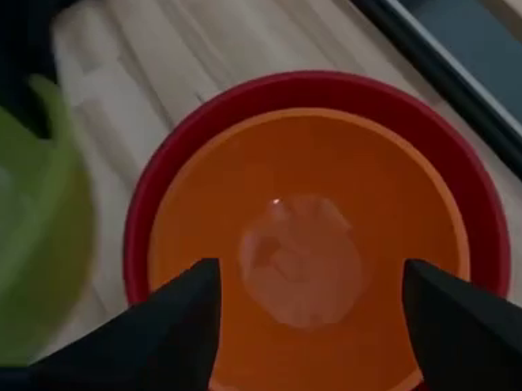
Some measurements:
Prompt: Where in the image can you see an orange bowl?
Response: 306,253

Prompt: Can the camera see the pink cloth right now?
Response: Nope.

